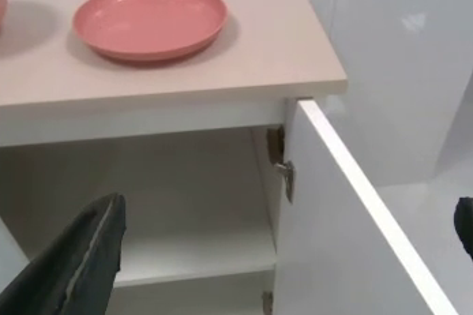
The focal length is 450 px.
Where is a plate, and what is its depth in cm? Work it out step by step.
Pixel: (150, 19)
Edges: (72, 23), (225, 23)
Span in pixels = 225 - 72 = 153 px
Real span ≈ 16.9 cm
Depth = focal length · real span / span in pixels = 450 · 16.9 / 153 = 49.7 cm
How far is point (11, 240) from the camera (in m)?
0.63
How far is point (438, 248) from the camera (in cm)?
133.3
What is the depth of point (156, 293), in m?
1.03
